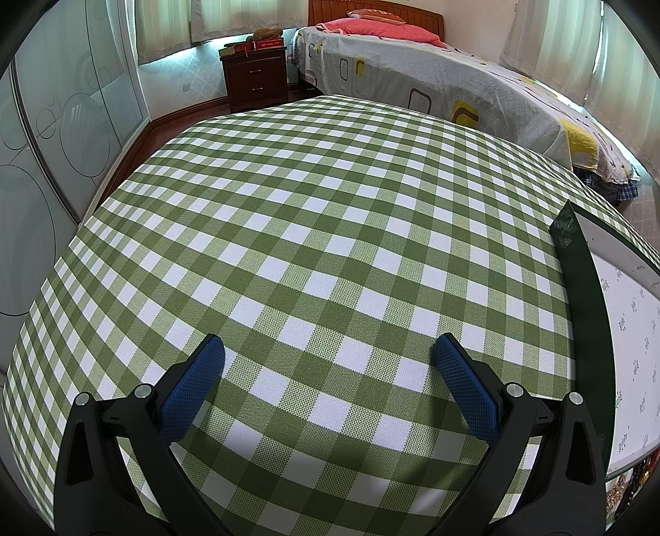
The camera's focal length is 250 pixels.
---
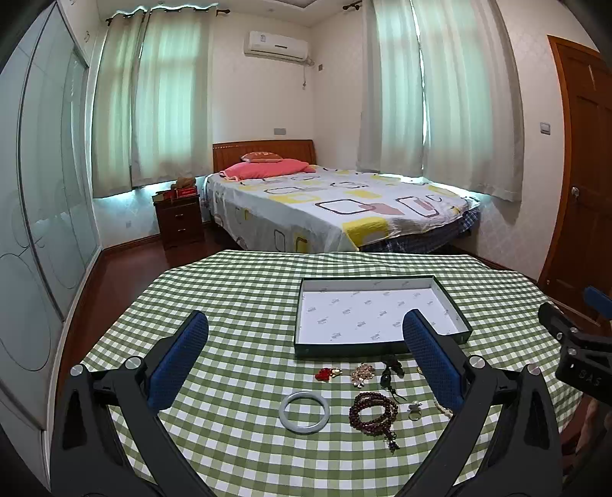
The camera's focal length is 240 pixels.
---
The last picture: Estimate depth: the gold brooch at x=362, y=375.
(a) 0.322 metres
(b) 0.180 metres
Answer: (a)
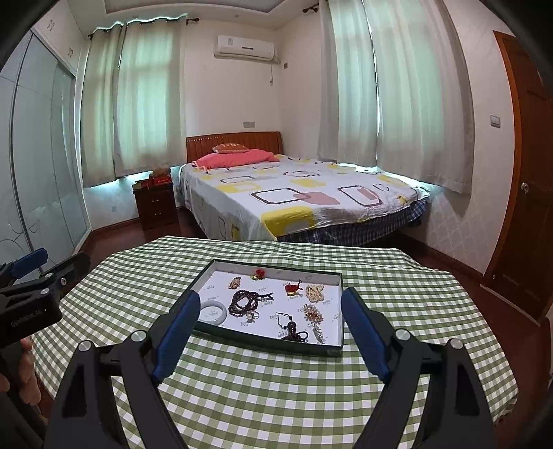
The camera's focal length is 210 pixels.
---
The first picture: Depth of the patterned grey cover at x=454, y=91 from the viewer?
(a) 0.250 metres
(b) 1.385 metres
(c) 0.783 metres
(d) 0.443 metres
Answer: (d)
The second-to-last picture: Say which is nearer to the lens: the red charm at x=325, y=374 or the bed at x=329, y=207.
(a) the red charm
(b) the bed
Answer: (a)
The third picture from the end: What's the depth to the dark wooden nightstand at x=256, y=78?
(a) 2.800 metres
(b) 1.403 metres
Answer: (b)
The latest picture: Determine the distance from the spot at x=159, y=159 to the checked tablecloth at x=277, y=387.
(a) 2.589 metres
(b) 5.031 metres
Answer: (a)
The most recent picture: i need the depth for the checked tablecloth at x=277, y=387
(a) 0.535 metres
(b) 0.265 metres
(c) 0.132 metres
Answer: (b)
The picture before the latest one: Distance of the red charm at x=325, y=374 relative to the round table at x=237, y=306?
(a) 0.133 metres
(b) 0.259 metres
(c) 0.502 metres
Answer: (b)
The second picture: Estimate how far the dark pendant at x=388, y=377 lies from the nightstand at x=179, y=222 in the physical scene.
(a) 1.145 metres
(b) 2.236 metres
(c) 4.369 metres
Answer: (b)
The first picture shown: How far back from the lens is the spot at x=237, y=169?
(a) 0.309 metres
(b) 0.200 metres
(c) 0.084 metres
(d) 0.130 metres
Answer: (b)
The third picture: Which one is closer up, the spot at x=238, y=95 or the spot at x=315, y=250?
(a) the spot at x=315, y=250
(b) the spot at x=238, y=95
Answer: (a)
